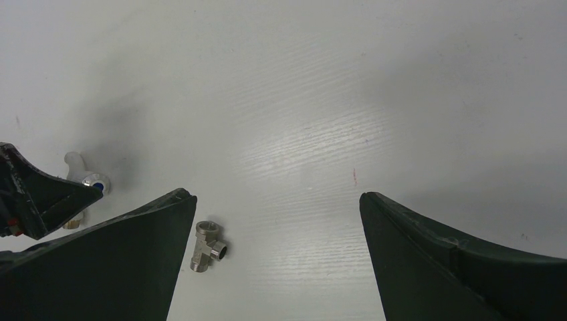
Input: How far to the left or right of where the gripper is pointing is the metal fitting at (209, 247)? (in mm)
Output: 76 millimeters to the left
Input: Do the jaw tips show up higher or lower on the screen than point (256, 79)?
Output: lower
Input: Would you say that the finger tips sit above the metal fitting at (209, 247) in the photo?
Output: yes
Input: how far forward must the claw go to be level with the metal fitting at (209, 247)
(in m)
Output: 0.046 meters
